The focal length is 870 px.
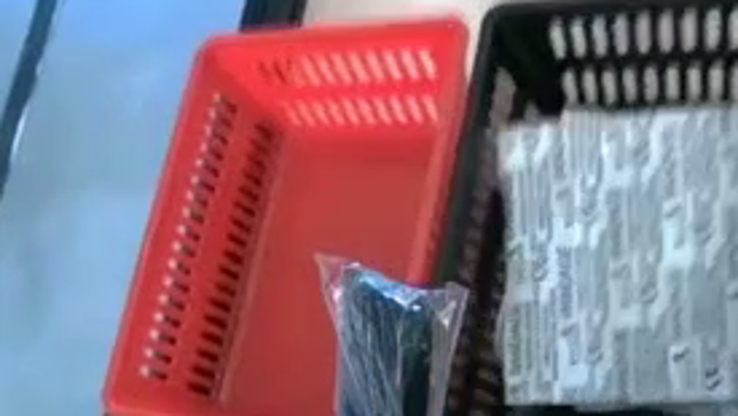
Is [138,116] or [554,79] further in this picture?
[138,116]

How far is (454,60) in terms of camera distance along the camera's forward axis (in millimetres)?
301

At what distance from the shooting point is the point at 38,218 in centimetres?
166.3

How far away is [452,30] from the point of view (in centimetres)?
30.7

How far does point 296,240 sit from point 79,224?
1.35 m

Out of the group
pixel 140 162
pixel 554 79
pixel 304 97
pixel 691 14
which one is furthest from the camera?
pixel 140 162

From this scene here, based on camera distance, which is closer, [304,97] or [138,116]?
[304,97]

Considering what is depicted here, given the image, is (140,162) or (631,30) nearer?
(631,30)

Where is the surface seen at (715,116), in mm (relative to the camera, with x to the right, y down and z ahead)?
(105, -27, 275)

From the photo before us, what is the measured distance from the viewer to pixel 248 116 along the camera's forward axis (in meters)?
0.36

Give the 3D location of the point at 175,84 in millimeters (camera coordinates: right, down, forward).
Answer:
(-364, -227, 1652)

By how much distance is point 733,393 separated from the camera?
0.26 metres

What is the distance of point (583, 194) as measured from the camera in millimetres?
284

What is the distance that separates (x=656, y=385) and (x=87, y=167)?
5.040 ft

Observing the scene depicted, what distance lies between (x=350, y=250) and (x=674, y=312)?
0.13 meters

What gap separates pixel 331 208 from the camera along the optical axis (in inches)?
14.12

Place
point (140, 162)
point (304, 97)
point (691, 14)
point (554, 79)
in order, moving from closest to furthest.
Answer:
point (691, 14), point (554, 79), point (304, 97), point (140, 162)

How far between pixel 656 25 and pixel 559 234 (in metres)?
0.07

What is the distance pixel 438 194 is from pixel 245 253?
0.363ft

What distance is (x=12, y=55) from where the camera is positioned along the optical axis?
6.264 ft

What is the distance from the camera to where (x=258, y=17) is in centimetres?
40.0

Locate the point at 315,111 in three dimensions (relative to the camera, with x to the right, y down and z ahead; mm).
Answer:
(-22, -38, 362)

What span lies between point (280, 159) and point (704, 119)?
173mm
